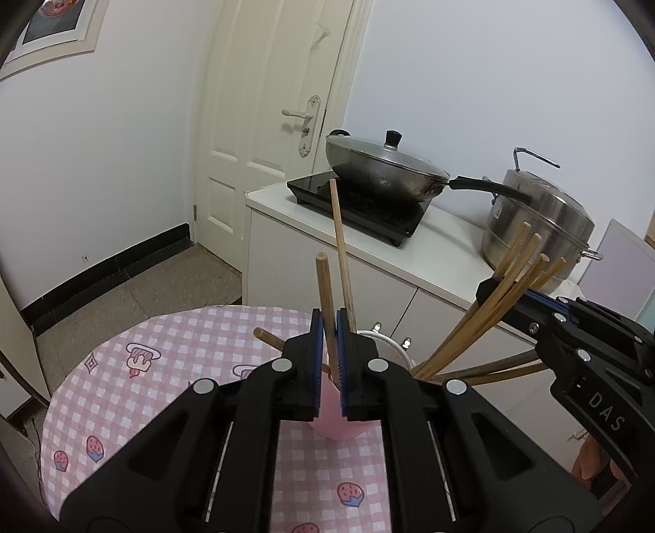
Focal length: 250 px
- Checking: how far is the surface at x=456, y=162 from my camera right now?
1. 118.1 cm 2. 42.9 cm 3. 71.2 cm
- 3.
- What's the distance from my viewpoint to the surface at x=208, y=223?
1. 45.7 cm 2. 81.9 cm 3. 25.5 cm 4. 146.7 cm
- 4.
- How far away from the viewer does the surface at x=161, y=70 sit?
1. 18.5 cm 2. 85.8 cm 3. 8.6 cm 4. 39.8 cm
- 2.
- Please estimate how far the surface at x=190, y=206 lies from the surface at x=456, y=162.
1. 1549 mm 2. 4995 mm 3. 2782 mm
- 1.
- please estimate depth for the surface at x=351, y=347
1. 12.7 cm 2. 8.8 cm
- 2.
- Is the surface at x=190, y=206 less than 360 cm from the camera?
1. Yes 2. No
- 1.
